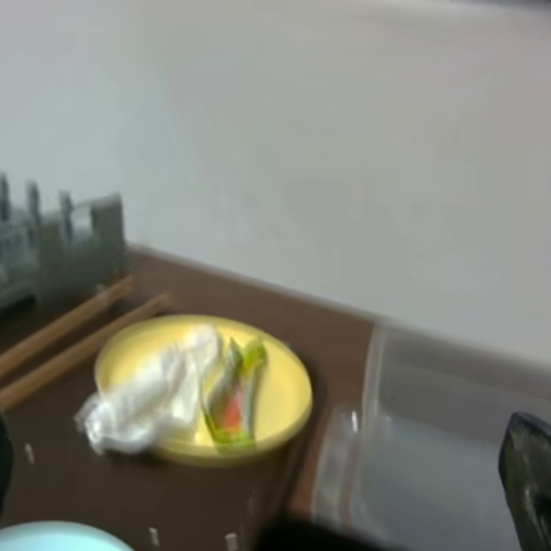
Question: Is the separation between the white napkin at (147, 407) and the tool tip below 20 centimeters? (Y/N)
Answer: N

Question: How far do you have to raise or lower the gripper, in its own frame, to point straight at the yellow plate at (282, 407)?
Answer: down: 20.9 centimeters

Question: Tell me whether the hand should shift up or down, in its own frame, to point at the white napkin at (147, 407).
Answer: down

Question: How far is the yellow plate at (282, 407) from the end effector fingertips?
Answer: 34.0 centimeters

